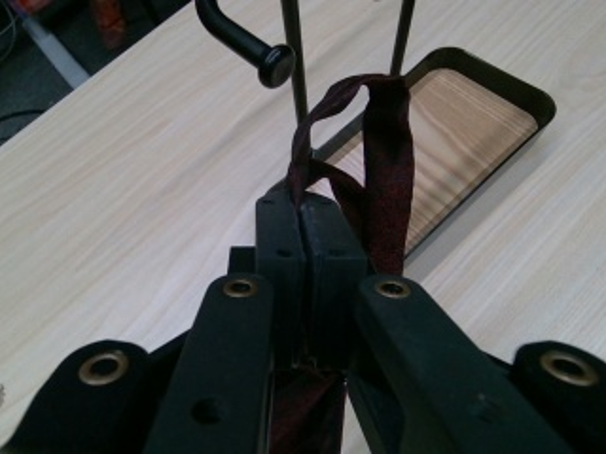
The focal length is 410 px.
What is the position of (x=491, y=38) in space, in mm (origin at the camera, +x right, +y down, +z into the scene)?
(159, -160, 363)

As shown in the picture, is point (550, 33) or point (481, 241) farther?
point (550, 33)

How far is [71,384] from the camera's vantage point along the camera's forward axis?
0.177 feet

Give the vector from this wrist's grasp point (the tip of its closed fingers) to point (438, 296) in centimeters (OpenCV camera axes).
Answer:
(8.8, 4.3, 16.4)

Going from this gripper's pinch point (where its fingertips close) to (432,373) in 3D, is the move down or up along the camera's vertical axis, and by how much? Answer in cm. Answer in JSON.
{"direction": "down", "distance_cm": 1.8}

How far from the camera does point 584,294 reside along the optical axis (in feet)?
0.881

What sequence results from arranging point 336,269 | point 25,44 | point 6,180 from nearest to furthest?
1. point 336,269
2. point 6,180
3. point 25,44

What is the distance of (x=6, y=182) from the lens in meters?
0.357

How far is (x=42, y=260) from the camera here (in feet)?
1.042

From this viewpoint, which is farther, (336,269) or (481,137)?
(481,137)

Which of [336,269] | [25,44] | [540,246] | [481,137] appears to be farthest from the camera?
[25,44]

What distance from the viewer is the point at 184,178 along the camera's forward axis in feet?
1.102

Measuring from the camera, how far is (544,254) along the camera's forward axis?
28.1cm

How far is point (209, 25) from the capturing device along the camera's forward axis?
12.9 cm

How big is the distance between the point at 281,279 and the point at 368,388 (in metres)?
0.027

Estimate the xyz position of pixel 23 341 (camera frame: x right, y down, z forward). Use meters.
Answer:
(-0.210, 0.087, 0.290)

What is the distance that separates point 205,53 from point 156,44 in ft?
0.200

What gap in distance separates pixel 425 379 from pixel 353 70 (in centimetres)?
34.8

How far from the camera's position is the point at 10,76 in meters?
1.359

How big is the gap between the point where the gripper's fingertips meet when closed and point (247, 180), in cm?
22.5

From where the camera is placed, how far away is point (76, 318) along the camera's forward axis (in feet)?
0.962

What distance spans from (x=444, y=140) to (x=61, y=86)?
1.414 m

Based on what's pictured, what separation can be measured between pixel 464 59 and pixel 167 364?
334 millimetres

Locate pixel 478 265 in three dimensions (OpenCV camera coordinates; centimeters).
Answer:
(11.4, 2.6, 28.2)

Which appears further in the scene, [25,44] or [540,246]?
[25,44]

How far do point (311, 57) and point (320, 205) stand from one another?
301mm

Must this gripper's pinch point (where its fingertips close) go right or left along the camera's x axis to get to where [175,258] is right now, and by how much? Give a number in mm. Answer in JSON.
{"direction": "left", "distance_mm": 97}
